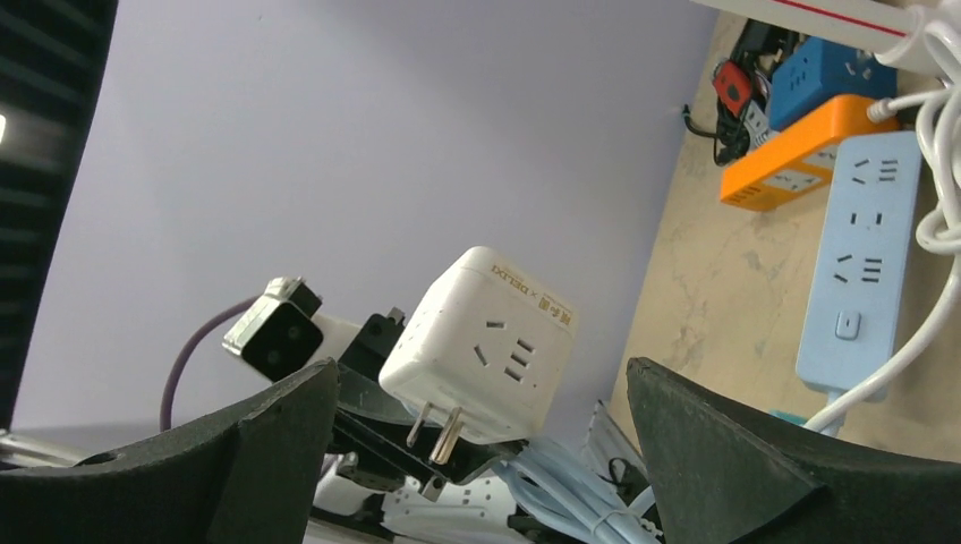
**Question:** If the white DELIXI cube socket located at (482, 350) and the orange block located at (789, 167) were slid sideways until both sat on one line of sight from the camera, which would block the view of the other, the white DELIXI cube socket or the orange block located at (789, 167)?
**Answer:** the white DELIXI cube socket

**Question:** Suppose the camera faces due south. Is the white DELIXI cube socket on the west or east side of the orange block located at (789, 167)?
**Answer:** east

**Question:** When passing the orange block located at (789, 167) over to the white DELIXI cube socket, does the object travel leftward in the photo?
**Answer:** yes

**Question:** If the camera's view of one object were obstructed by the other after lining them up, which would be getting obstructed, the orange block located at (789, 167) or the white DELIXI cube socket?
**Answer:** the orange block

**Question:** If this image loads line by line from the top down, which of the orange block located at (789, 167) or the white DELIXI cube socket appears on screen first?
**Answer:** the orange block

